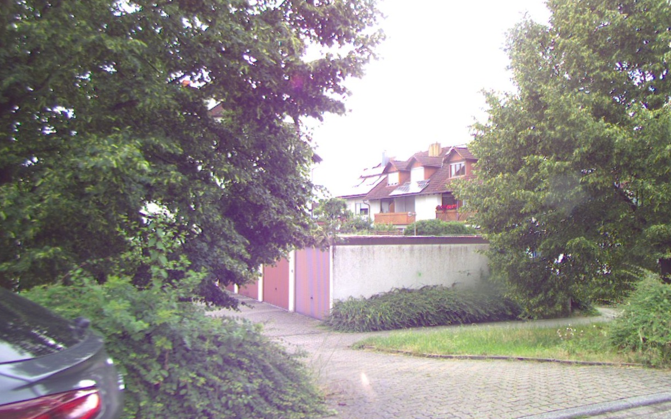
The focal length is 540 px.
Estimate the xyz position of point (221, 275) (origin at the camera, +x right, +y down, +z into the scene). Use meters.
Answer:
(-2.04, 1.13, 9.73)

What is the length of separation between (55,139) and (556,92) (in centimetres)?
970

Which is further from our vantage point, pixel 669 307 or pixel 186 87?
pixel 669 307

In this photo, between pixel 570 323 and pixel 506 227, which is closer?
pixel 506 227

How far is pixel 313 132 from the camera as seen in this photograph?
843 centimetres

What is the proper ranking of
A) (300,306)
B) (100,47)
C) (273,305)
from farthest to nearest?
(273,305) → (300,306) → (100,47)

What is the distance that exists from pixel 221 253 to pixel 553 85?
7363 mm

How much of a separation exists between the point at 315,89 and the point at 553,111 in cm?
617

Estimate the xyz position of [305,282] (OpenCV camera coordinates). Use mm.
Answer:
(-962, 2219, 17120)

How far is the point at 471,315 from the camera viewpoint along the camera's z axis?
16439 mm

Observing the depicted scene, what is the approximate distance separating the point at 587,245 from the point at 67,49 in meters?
9.42

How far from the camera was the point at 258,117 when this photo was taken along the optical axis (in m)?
5.94

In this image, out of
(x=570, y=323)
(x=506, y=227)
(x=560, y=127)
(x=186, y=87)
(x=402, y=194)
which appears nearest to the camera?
(x=186, y=87)

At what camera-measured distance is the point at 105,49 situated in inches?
189

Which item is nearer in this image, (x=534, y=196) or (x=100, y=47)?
(x=100, y=47)

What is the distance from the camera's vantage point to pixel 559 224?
11617mm

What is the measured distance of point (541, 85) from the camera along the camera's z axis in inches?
399

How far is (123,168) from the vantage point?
4425 millimetres

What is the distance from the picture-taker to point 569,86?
1021cm

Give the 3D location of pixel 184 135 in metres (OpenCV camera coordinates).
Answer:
(-1.62, -0.76, 5.81)

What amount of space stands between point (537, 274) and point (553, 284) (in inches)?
41.0

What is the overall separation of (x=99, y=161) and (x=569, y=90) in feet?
29.0

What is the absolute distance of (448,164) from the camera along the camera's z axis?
48.4 metres
